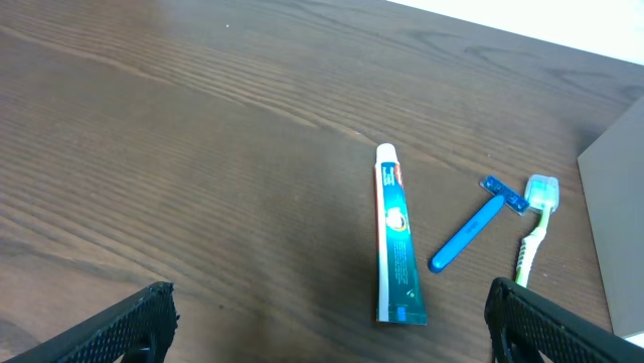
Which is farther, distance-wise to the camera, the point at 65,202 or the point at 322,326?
the point at 65,202

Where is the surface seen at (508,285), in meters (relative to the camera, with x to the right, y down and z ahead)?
(0.049, 0.027, 0.085)

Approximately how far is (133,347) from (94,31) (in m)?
0.438

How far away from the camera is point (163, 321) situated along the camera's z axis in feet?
0.292

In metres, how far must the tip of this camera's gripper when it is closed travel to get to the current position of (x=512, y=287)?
0.051

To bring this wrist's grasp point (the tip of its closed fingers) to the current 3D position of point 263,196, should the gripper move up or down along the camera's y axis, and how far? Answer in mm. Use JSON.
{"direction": "up", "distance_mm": 23}

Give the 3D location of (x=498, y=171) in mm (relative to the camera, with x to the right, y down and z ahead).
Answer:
(166, -10, 310)

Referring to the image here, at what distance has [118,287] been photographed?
204 millimetres

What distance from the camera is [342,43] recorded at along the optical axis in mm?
428

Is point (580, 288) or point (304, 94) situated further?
point (304, 94)

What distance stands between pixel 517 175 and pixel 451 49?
23.1 cm

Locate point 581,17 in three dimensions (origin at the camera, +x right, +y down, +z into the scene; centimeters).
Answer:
(38.1, -24.4, 48.0)

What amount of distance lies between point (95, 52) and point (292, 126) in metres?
0.243

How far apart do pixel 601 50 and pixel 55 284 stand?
0.719 metres

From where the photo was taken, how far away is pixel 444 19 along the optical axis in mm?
516

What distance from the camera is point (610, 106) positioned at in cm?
40.8

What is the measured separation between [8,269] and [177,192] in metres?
0.109

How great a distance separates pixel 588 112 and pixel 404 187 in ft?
0.949

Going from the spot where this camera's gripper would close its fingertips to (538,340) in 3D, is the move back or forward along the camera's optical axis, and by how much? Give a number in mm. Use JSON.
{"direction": "back", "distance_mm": 22}

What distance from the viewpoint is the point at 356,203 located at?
0.877ft

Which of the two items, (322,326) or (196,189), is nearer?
(322,326)

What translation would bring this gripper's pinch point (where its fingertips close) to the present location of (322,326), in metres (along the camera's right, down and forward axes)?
(0.000, 0.056, 0.108)

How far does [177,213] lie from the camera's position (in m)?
0.242

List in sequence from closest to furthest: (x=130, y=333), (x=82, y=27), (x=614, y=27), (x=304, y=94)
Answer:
(x=130, y=333), (x=304, y=94), (x=82, y=27), (x=614, y=27)

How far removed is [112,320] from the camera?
6.9cm

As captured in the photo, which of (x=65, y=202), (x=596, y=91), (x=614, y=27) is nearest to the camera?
(x=65, y=202)

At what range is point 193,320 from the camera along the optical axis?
7.78 inches
